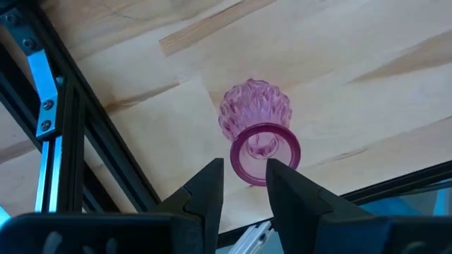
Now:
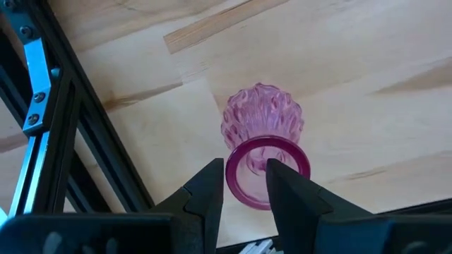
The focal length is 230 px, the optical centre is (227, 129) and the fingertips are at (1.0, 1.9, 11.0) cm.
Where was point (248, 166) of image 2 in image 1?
[248, 152]
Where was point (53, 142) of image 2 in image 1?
[66, 145]
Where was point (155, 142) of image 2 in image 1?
[157, 140]
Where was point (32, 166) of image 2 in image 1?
[50, 170]
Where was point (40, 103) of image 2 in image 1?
[50, 110]
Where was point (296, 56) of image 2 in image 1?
[283, 52]
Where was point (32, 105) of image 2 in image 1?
[42, 112]
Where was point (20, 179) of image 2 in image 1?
[39, 183]
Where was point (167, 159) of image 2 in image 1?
[170, 156]
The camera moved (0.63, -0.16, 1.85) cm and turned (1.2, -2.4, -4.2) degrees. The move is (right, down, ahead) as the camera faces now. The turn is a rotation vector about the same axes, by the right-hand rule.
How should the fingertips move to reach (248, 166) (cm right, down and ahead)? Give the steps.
In image 1: (248, 152)
Lens distortion: small
Without the rotation = (248, 152) rotated by (-1.2, 2.4, 4.2) degrees = (256, 159)
Parallax in x = 256 - 248 = 8 px, too small to triangulate
Estimated depth: about 12.3 cm
Right of the camera = (x - centre x) * depth / focal length = (248 - 227) * 12.3 / 230 = 1.1 cm
Down from the camera = (y - centre y) * depth / focal length = (166 - 129) * 12.3 / 230 = 2.0 cm
From the fingertips = (right, down, depth) - fingertips = (1.1, 2.0, 12.3) - (1.0, 1.9, 11.0) = (0.1, 0.1, 1.3) cm
Would closing now pinch that exact spot? maybe
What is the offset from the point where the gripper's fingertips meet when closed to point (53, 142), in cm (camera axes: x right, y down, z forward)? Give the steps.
In image 1: (66, 145)
Lens distortion: small
Without the rotation = (66, 145) rotated by (-1.2, 2.4, 4.2) degrees = (79, 138)
Parallax in x = 79 - 53 = 26 px
Pixels from centre = 79 - 227 = -148 px
Depth = (focal length * move right - pixels from centre * move ahead) / parallax = (230 * 0.63 - (-148) * 1.85) / 26 = (144.9 - (-273.8)) / 26 = 418.7 / 26 = 16.1 cm
Right of the camera: about -12.4 cm
Down from the camera: about 0.9 cm
From the fingertips = (right, down, depth) - fingertips = (-12.4, 0.9, 16.1) - (1.0, 1.9, 11.0) = (-13.4, -1.0, 5.1) cm
Would closing now pinch that exact spot? no
